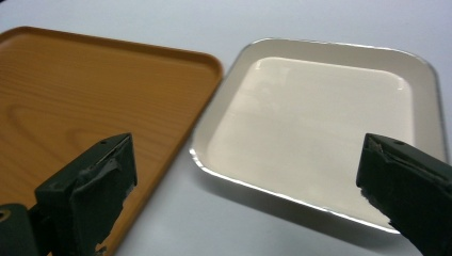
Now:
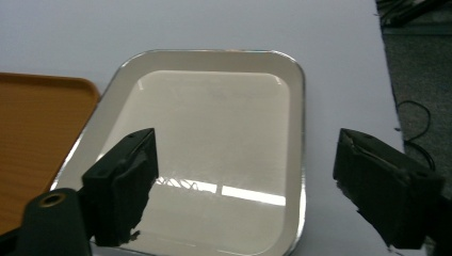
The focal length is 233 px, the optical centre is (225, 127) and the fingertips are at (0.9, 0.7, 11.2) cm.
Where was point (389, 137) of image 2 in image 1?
out of view
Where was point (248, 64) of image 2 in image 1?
[366, 60]
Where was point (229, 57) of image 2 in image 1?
[346, 51]
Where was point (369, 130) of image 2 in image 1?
out of view
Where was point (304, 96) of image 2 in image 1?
[439, 97]
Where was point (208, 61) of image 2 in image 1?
[325, 53]
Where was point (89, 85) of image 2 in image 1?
[214, 60]
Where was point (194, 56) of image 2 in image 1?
[313, 46]
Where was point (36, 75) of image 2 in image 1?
[166, 47]
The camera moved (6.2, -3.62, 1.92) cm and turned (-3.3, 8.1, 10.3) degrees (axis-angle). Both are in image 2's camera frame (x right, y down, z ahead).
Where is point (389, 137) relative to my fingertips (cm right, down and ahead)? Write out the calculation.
Match in image 1: out of view, so can't triangulate
Depth ≈ 15.3 cm
Right of the camera = (x - centre x) × depth / focal length = (389 - 225) × 15.3 / 233 = 10.8 cm
Down from the camera = (y - centre y) × depth / focal length = (137 - 127) × 15.3 / 233 = 0.7 cm
Offset = (right, down, depth) - fingertips = (10.8, 0.7, 15.3) - (0.9, 0.7, 11.2) = (9.9, 0.0, 4.1) cm
Between the fingers? no
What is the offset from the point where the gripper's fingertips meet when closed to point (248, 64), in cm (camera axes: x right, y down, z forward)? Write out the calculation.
Match in image 1: (366, 60)
Lens distortion: small
With the camera's turn undone = (366, 60) rotated by (3.3, -8.1, -10.3) degrees = (312, 30)
Parallax in x = 312 - 248 = 64 px
Pixels from centre = 312 - 225 = 87 px
Depth = (focal length × move right - pixels from centre × move ahead) / parallax = (233 × 6.2 - 87 × 1.92) / 64 = (1444.6 - 167.04) / 64 = 1277.56 / 64 = 20.0 cm
Right of the camera = (x - centre x) × depth / focal length = (248 - 225) × 20.0 / 233 = 2.0 cm
Down from the camera = (y - centre y) × depth / focal length = (64 - 127) × 20.0 / 233 = -5.4 cm
Offset = (right, down, depth) - fingertips = (2.0, -5.4, 20.0) - (0.9, 0.7, 11.2) = (1.1, -6.1, 8.8) cm
Between the fingers? no
